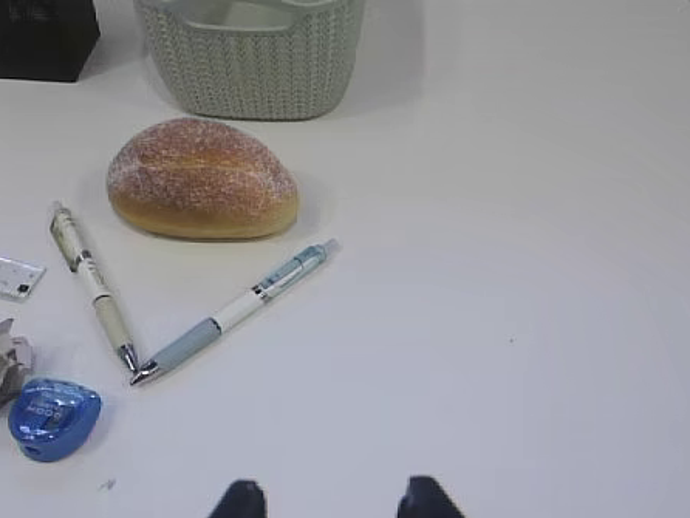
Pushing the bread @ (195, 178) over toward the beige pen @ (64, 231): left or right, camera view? left
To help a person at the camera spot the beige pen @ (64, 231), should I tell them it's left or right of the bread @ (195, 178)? left
